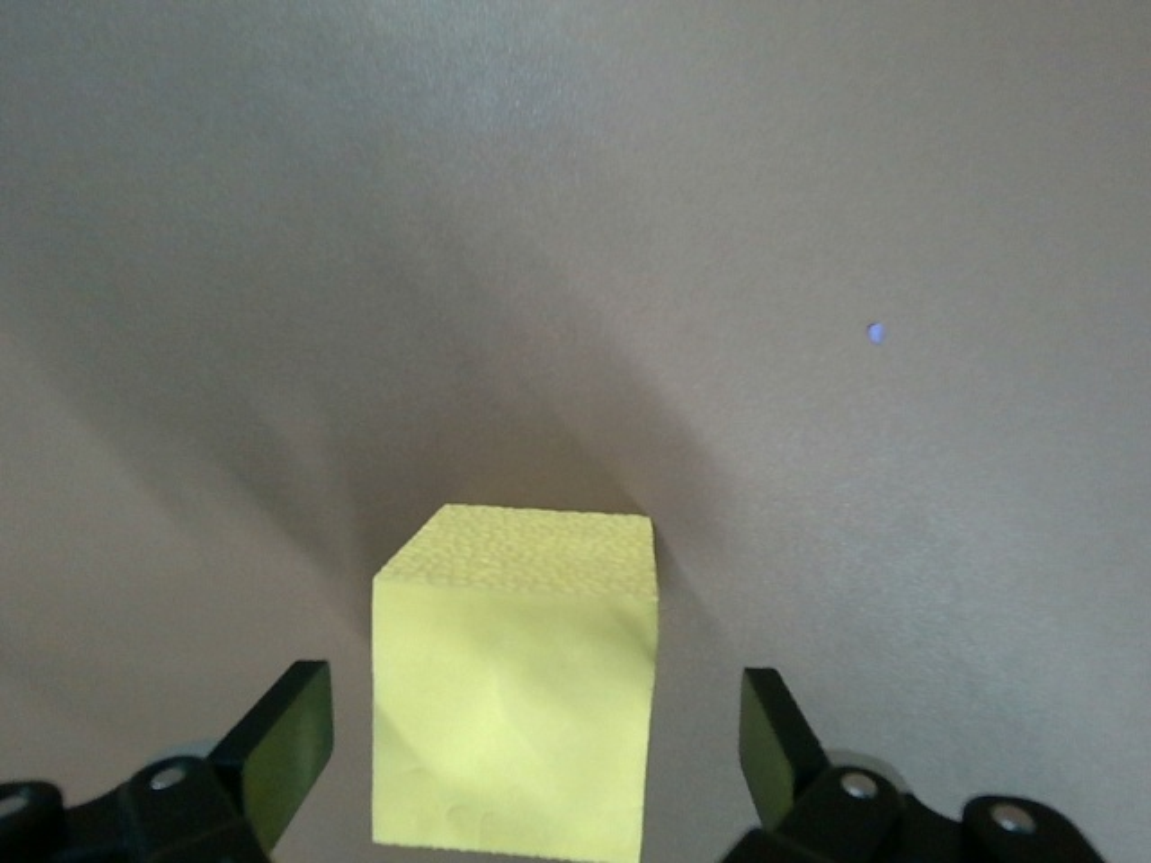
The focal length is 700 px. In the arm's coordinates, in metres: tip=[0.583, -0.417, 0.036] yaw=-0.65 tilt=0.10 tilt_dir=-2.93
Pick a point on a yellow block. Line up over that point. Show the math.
Yellow block: at (517, 693)
Where the gripper would land: (537, 702)
Offset right in the image ~ -0.001 m
Offset up in the image ~ 0.013 m
Image right, in the arm's axes = (cos(yaw), sin(yaw)) = (cos(-0.65), sin(-0.65)) = (0.796, -0.605)
Image up, in the arm's axes = (-sin(yaw), cos(yaw)) = (0.605, 0.796)
Move = offset right * image right + offset up * image up = -0.001 * (0.796, -0.605) + 0.013 * (0.605, 0.796) = (0.007, 0.011) m
New position = tip + move = (0.583, -0.417) + (0.007, 0.011) = (0.590, -0.406) m
Length of the move = sqrt(0.007**2 + 0.011**2) = 0.013 m
Lined up before moving (within 0.02 m)? 0.013 < 0.02, so yes
